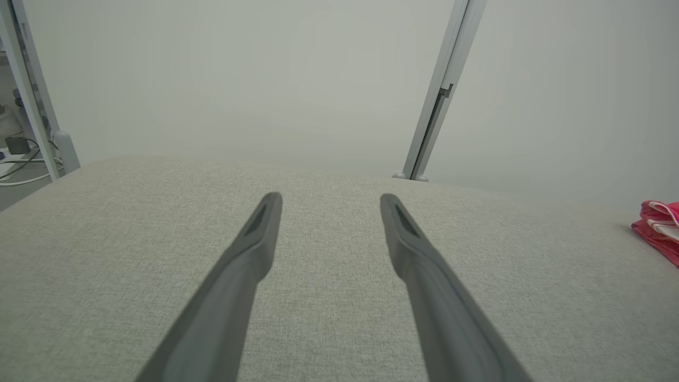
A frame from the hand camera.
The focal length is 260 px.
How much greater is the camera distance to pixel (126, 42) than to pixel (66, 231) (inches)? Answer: around 14.1 in
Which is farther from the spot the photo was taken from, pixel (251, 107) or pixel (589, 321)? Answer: pixel (251, 107)
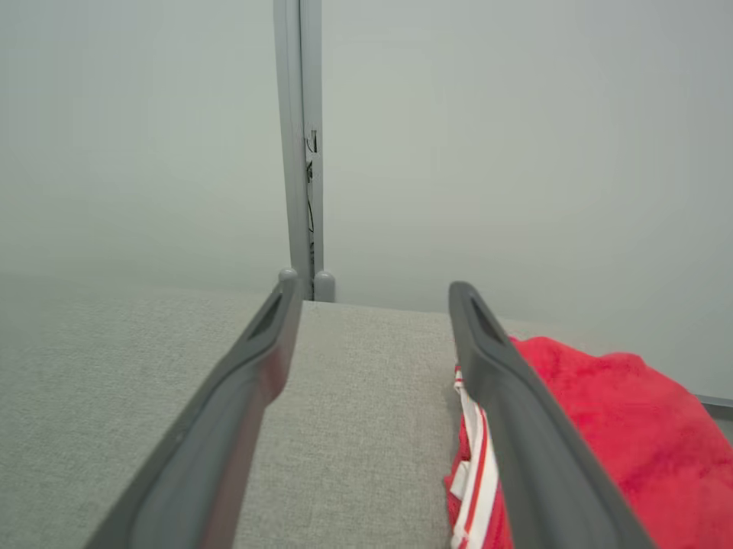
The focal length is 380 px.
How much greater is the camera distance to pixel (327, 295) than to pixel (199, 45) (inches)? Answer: around 6.9 in
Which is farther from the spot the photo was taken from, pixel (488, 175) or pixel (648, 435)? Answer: pixel (488, 175)
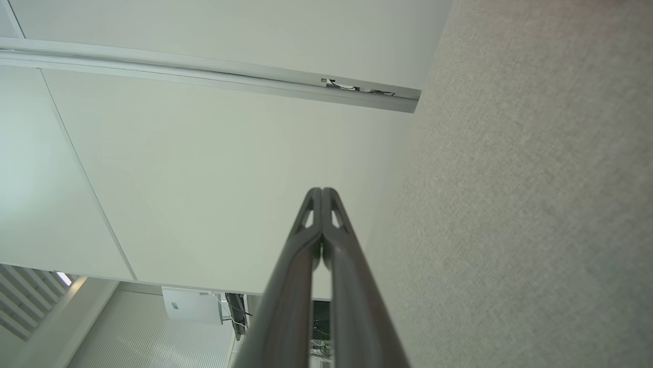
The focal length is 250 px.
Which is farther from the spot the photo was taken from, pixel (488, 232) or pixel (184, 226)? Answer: pixel (184, 226)
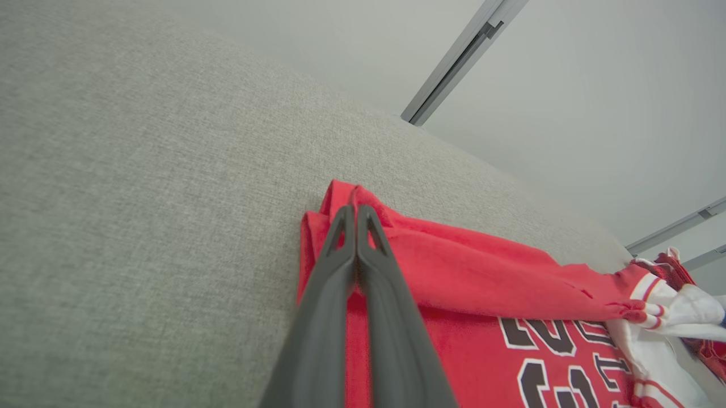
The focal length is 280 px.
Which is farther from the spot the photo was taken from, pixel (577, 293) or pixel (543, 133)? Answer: pixel (543, 133)
